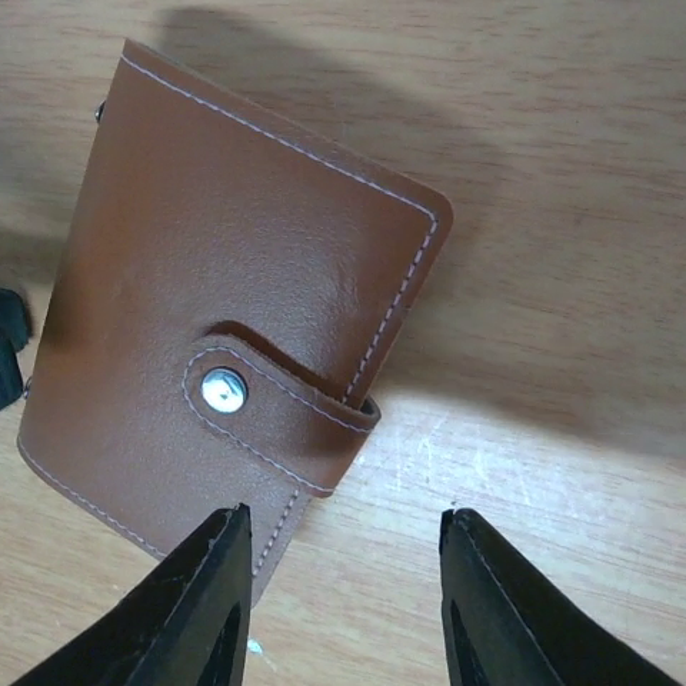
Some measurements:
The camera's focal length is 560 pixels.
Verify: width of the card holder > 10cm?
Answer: no
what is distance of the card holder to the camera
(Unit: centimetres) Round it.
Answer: It's 11cm away.
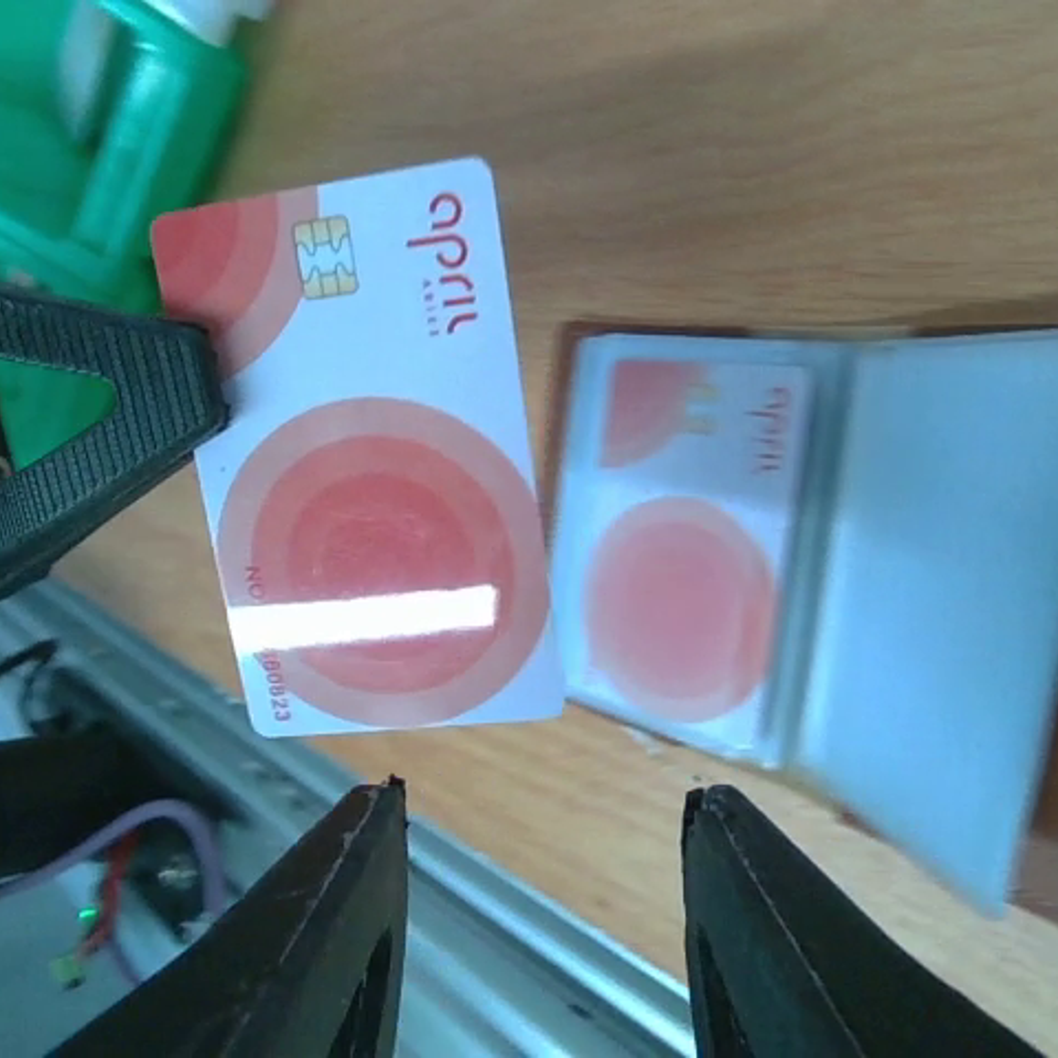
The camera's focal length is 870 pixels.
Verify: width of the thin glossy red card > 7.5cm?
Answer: no
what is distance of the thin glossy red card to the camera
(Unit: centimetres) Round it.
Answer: It's 13cm away.
